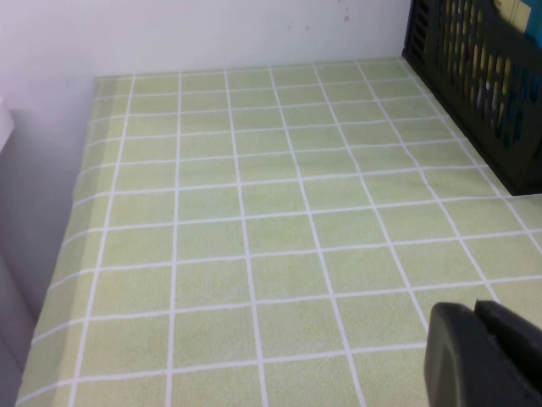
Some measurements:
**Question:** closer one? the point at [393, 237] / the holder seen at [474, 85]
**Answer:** point at [393, 237]

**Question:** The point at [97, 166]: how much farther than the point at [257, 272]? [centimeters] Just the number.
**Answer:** 8.8

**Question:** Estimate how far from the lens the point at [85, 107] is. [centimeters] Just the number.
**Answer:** 56.3

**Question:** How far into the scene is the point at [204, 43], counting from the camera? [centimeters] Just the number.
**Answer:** 54.2

